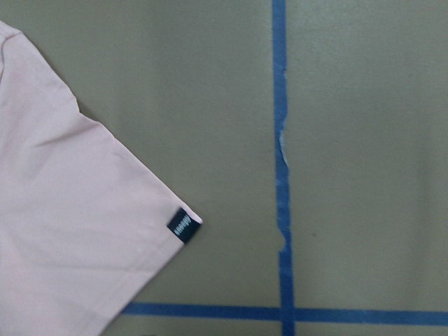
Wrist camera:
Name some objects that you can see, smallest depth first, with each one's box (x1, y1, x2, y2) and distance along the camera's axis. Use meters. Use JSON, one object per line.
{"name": "blue tape", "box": [295, 309, 448, 326], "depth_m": 0.223}
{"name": "blue tape", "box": [272, 0, 295, 336], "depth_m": 0.239}
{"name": "blue tape", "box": [122, 302, 280, 321], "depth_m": 0.241}
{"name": "light pink cloth", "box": [0, 21, 202, 336], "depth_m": 0.260}

